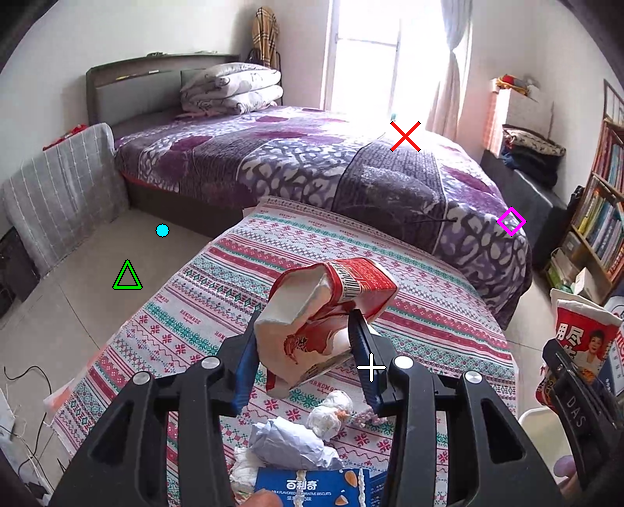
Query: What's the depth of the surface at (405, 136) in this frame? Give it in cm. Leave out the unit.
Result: 107.6
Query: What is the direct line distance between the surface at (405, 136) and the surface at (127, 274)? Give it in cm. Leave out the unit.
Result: 142.3
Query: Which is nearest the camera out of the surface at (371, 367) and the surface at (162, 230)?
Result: surface at (371, 367)
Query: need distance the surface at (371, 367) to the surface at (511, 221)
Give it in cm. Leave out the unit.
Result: 67.2
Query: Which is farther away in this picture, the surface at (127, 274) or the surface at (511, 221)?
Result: surface at (127, 274)
